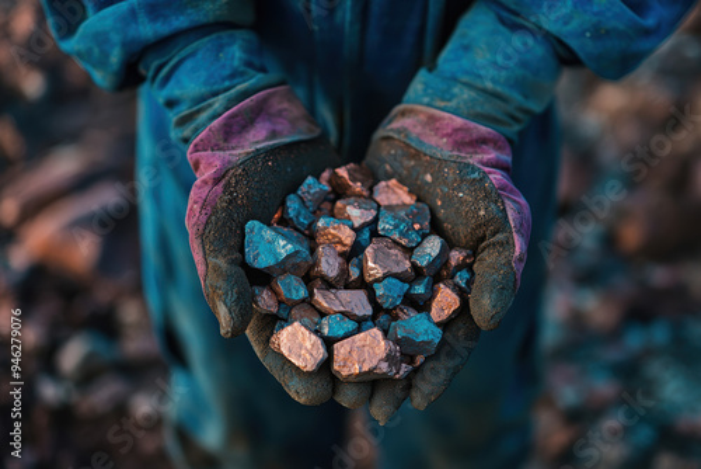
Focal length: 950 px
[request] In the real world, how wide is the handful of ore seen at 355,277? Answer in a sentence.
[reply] That'd be about 134 mm.
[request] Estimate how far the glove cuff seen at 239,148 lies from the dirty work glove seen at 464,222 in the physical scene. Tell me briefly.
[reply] Close to 156 mm.
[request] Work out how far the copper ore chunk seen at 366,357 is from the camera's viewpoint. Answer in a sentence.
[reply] It's about 576 mm away.
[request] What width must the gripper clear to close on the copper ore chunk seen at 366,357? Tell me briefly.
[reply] Looks like 40 mm.
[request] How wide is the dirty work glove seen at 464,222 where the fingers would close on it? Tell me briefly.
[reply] Probably around 104 mm.
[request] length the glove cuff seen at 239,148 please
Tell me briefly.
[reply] About 111 mm.
